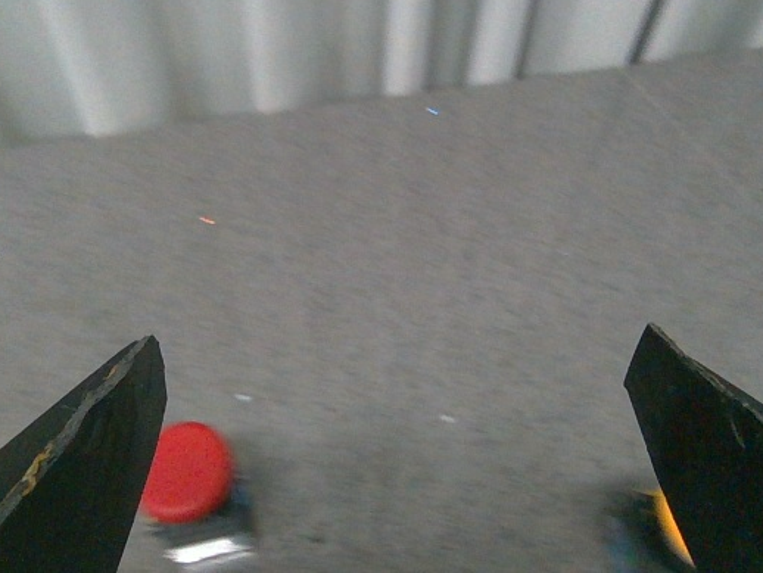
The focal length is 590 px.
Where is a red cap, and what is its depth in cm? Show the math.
Pixel: (189, 483)
Opposite edges: (178, 521), (206, 424)
Size in the image = sqrt((206 - 178)**2 + (521 - 424)**2) = 101 px
Physical size ~ 3.6 cm
Distance from the camera = focal length * physical size / size in the image = 590 * 3.6 / 101 = 21.0 cm
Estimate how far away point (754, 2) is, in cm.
56.3
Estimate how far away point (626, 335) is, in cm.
35.1
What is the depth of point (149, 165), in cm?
47.8
